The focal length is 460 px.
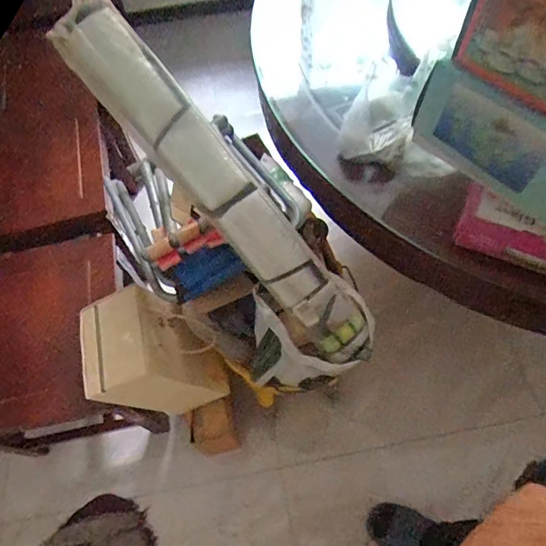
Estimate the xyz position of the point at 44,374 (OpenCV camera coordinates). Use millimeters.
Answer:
(-624, 278, 1258)

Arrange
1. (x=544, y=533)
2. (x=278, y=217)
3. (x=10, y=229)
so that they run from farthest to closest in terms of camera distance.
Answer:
(x=10, y=229), (x=278, y=217), (x=544, y=533)

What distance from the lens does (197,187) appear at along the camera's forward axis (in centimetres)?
79.0

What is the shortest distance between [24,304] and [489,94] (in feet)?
3.972

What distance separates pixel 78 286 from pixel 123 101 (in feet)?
2.342

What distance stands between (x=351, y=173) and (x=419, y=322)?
68.1cm

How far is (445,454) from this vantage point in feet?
5.088

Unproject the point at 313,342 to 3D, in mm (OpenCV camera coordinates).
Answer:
(74, 127, 849)

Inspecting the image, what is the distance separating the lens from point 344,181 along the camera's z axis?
3.289 ft

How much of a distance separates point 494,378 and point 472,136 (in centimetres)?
101.6

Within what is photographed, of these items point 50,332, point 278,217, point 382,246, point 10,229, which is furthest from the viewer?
point 10,229

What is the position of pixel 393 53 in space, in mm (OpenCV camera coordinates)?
(393, -718, 1485)

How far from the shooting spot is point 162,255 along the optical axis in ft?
2.828

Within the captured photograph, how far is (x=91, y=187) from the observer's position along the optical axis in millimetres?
1463

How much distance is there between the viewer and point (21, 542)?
1.416 meters

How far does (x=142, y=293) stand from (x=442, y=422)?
1.109 metres

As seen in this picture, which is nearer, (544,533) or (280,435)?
(544,533)

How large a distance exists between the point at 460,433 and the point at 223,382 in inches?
33.70

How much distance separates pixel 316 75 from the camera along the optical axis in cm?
246.3

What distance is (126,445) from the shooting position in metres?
1.506

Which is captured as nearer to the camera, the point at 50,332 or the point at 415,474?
the point at 50,332

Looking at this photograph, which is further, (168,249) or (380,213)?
(380,213)

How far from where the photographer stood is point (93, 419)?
1359 mm
